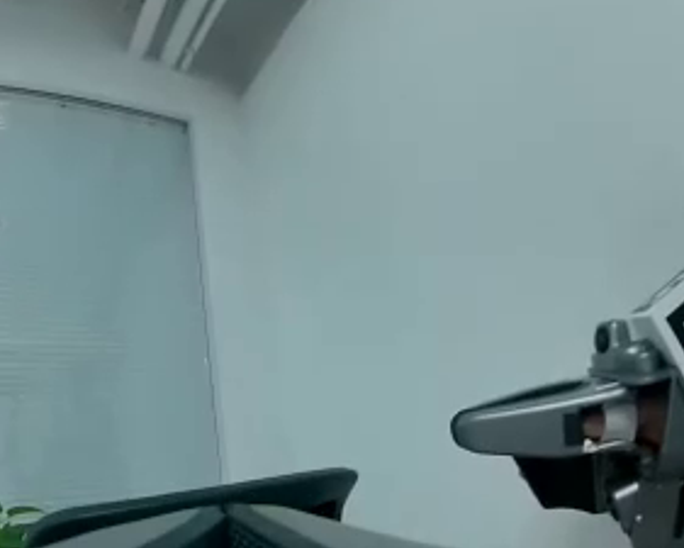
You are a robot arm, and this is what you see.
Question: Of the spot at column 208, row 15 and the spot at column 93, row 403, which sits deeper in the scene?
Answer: the spot at column 208, row 15

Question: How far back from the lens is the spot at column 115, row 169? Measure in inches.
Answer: 45.9 inches

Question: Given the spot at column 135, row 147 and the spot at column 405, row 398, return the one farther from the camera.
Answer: the spot at column 135, row 147

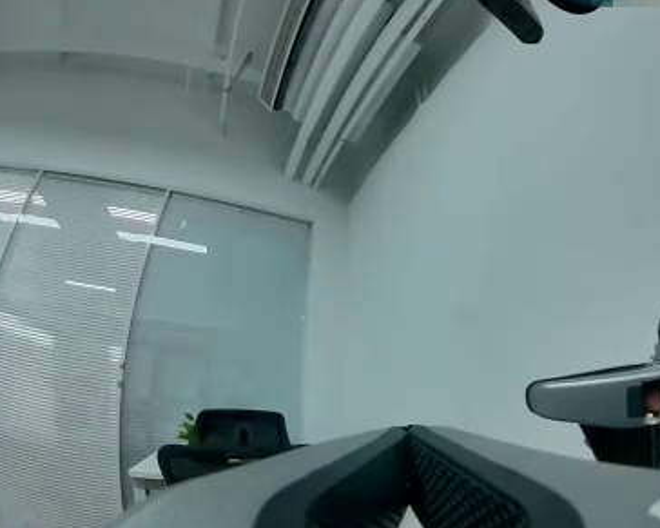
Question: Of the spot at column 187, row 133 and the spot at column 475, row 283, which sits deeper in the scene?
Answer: the spot at column 187, row 133

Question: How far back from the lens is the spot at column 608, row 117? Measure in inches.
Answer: 18.2 inches

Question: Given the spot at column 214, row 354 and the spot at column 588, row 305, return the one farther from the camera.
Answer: the spot at column 214, row 354

